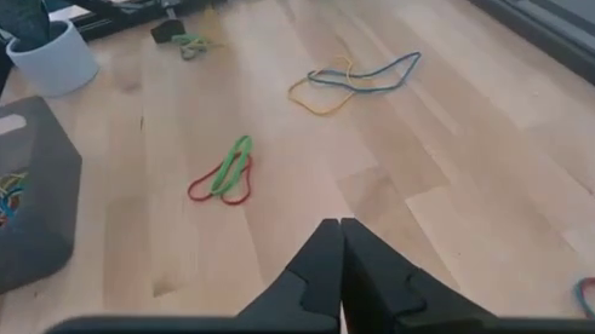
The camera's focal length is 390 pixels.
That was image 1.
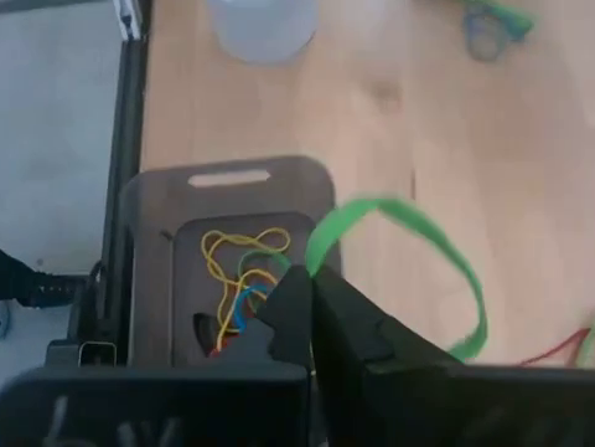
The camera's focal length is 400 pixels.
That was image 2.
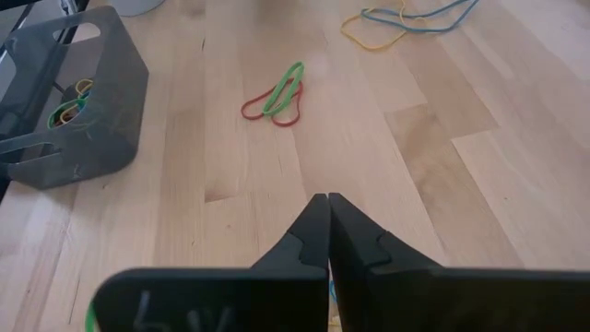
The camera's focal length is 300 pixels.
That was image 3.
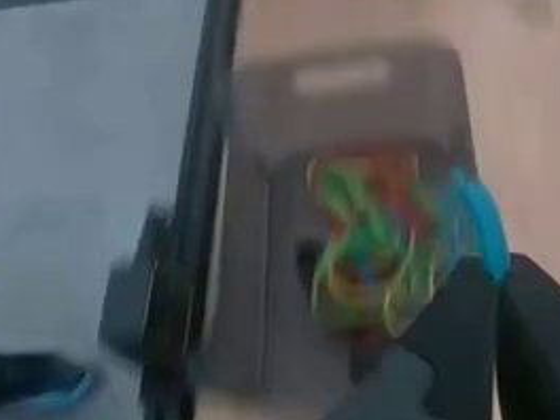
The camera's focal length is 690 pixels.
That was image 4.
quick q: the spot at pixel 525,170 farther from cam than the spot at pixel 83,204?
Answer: No
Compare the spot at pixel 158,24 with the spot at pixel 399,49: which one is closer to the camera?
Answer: spot at pixel 399,49
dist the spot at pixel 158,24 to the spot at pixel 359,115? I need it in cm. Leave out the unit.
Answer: 132.8
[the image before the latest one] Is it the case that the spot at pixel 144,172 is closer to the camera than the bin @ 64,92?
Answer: Yes
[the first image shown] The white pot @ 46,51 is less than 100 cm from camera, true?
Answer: Yes
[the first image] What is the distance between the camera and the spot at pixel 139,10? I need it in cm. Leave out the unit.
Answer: 67.8
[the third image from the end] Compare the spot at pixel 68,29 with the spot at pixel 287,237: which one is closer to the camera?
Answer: spot at pixel 287,237
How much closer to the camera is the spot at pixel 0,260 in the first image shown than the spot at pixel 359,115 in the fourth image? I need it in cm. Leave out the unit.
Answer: 10.1
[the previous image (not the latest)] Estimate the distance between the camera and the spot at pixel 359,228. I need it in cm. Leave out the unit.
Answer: 7.9
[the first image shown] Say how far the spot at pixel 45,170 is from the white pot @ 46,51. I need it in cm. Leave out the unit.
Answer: 24.9
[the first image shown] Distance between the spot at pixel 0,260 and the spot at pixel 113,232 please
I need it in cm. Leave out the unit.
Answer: 9.2
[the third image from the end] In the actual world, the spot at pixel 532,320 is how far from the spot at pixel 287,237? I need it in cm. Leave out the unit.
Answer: 18.5
